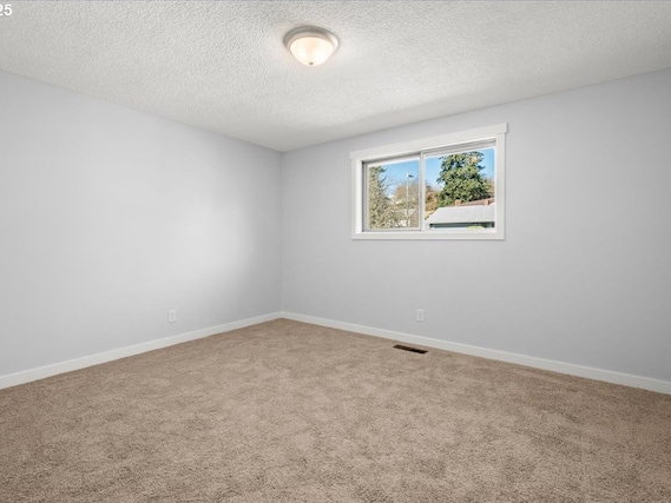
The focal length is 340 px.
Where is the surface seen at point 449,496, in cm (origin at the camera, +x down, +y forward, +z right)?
(108, 151, 51)

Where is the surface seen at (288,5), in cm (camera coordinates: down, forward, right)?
(-142, 197, -27)

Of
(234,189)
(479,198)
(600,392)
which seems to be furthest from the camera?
(234,189)

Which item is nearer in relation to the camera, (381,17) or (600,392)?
(381,17)

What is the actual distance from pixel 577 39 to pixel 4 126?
427 centimetres

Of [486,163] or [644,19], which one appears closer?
[644,19]

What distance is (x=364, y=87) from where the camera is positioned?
9.91ft

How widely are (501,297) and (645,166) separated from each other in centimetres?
153

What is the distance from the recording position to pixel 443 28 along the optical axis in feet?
7.17

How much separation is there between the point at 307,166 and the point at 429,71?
2.50m

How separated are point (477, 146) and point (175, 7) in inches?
115

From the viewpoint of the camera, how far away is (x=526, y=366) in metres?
3.16

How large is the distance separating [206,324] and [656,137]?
15.5ft

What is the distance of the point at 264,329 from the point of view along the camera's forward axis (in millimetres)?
4515

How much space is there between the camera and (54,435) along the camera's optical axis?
1.99 meters

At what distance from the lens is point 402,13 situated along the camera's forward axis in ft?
6.67

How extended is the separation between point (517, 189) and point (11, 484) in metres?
4.01

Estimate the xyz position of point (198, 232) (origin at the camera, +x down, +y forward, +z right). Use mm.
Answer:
(-231, 4150, -1665)

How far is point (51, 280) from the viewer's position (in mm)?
2946

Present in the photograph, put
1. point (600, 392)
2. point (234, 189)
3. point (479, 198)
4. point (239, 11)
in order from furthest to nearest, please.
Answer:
1. point (234, 189)
2. point (479, 198)
3. point (600, 392)
4. point (239, 11)

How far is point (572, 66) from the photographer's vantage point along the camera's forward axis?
260 centimetres

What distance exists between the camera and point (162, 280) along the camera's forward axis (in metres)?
3.78

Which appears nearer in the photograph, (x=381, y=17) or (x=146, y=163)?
(x=381, y=17)
